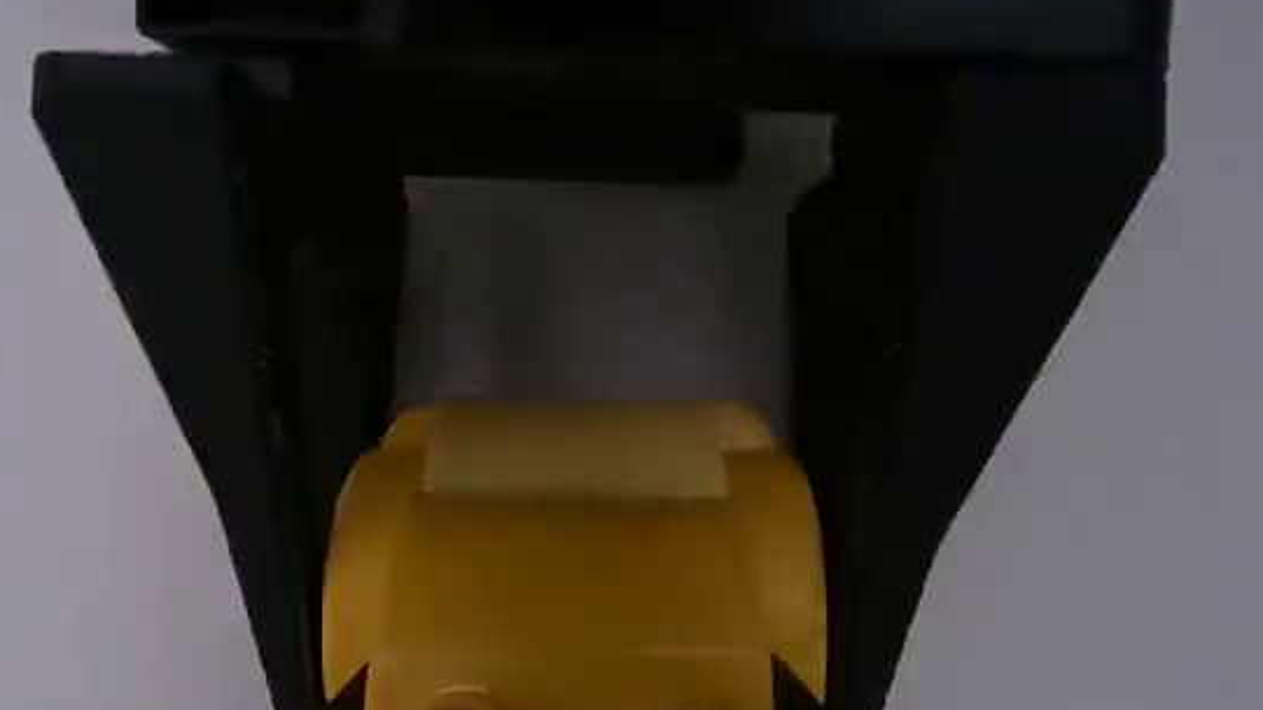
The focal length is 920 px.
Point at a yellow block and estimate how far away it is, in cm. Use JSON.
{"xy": [570, 585], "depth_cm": 7.9}
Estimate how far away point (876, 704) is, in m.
0.104
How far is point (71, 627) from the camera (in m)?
0.134
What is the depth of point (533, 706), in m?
0.073
